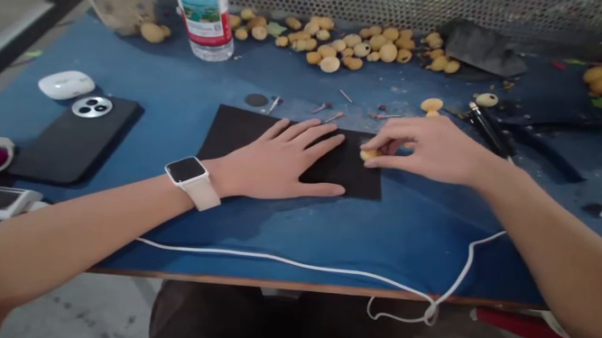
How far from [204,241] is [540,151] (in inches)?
18.97

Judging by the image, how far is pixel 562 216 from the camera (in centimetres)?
26.2

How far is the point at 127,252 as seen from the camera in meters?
0.264

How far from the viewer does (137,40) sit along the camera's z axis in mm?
455

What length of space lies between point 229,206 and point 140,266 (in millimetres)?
112

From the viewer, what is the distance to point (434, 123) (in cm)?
29.9

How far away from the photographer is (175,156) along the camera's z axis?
33.7 cm

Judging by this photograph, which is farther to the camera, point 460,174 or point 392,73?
point 392,73

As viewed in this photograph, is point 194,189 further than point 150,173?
No

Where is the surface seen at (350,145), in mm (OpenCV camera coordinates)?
(63, -40, 368)

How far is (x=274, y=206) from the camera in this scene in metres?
0.311

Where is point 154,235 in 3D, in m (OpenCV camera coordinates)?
(-0.148, 0.090, 0.275)

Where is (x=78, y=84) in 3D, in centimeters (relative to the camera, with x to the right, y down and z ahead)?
(-29.1, -14.6, 36.3)

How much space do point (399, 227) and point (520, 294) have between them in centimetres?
14.8

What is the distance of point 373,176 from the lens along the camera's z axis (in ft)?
1.152

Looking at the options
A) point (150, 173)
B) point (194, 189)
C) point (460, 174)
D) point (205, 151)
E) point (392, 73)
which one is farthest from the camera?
point (392, 73)

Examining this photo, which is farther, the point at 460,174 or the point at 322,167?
the point at 322,167

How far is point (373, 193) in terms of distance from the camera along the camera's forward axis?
1.109 ft

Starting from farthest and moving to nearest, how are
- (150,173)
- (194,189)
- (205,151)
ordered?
(205,151) → (150,173) → (194,189)

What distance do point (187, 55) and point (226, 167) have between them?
30.9cm

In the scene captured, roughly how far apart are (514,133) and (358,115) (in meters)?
0.233

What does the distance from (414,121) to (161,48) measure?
0.422 metres

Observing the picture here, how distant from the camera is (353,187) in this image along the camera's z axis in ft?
1.108
